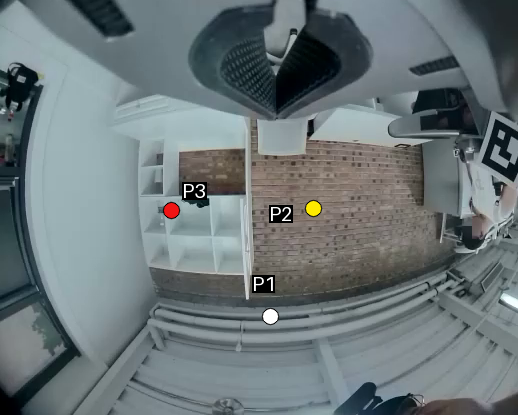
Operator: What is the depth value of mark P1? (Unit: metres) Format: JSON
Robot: {"estimate_m": 1.45}
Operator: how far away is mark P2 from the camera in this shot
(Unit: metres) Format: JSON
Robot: {"estimate_m": 1.42}
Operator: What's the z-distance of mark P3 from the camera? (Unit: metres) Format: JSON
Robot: {"estimate_m": 1.26}
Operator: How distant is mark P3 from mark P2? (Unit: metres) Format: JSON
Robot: {"estimate_m": 1.31}
